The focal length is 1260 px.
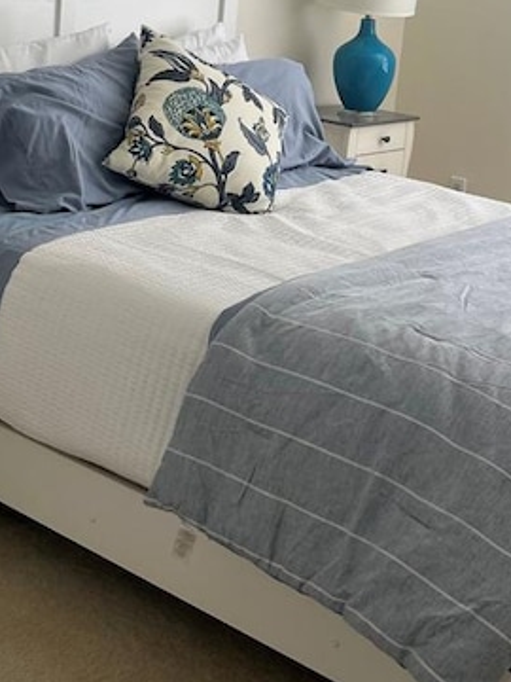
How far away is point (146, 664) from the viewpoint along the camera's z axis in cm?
247

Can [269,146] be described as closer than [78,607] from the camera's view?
No

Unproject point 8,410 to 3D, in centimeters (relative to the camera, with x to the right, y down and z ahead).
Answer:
(-50, 14, 263)

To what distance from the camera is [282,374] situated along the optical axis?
7.21 ft

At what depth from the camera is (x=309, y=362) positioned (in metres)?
2.19

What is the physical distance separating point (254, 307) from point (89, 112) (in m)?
0.95

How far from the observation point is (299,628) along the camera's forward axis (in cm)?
224

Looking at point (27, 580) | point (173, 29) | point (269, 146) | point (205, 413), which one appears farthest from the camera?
point (173, 29)

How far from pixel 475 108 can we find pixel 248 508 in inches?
120

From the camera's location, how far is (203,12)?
393cm

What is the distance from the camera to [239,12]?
4.15 metres

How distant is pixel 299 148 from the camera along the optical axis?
3.61m

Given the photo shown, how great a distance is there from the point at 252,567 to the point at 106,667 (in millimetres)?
383

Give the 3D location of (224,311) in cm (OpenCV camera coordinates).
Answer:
(-6, -6, 235)

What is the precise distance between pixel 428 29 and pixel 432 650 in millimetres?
3459

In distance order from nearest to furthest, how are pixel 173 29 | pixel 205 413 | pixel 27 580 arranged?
pixel 205 413 → pixel 27 580 → pixel 173 29

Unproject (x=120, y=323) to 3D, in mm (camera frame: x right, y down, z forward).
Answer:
(-258, -36, 2432)

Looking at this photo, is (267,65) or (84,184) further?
(267,65)

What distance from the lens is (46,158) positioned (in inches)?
114

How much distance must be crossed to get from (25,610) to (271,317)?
2.64 feet

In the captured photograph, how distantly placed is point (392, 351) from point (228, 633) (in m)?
0.75

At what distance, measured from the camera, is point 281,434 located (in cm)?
216

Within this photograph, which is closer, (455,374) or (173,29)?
(455,374)
